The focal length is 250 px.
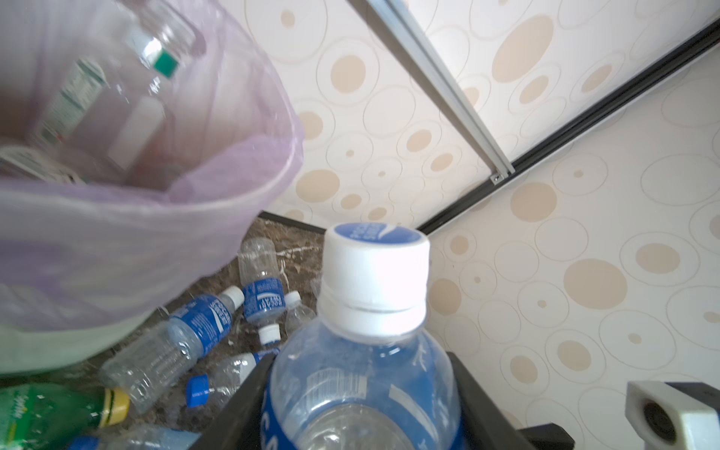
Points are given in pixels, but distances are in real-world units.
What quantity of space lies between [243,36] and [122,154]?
0.17m

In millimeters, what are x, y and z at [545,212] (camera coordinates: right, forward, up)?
(487, 650, 30)

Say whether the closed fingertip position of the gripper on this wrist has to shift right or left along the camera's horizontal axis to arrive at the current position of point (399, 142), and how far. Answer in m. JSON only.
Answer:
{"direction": "right", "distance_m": 0.094}

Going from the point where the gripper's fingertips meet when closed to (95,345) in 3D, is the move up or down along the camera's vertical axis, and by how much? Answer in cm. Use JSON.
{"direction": "down", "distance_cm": 5.9}

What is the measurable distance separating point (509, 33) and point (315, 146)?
0.38 meters

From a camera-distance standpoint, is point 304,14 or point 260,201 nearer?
point 260,201

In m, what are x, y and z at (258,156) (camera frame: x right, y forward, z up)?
(-0.068, 0.174, 0.044)

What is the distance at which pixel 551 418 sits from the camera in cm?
56.3

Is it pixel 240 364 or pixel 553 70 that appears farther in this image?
pixel 553 70

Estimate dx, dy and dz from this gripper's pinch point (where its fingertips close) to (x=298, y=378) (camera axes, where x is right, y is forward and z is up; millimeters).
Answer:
(-15, -27, 13)

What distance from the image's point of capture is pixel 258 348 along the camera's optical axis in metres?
0.40

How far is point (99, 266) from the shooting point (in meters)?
0.10

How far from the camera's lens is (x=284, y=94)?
25.1 cm

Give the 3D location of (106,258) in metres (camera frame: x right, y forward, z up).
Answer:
(-0.104, 0.104, -0.013)

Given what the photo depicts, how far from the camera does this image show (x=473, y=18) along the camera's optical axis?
0.38m

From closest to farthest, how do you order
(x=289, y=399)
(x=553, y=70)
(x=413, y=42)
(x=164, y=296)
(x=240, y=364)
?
1. (x=289, y=399)
2. (x=164, y=296)
3. (x=240, y=364)
4. (x=413, y=42)
5. (x=553, y=70)

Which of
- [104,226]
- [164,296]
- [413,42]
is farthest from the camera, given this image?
[413,42]

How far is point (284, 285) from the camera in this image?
19.71 inches

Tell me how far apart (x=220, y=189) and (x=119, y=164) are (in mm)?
214

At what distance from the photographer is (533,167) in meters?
0.69

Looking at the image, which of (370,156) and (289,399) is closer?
(289,399)

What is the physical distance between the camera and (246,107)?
0.27 metres

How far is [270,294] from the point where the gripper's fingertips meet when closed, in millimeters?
335

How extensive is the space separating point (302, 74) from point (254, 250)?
27.6cm

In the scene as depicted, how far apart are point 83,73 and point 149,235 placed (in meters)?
0.21

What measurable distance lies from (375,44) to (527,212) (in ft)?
1.87

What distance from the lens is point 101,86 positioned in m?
0.22
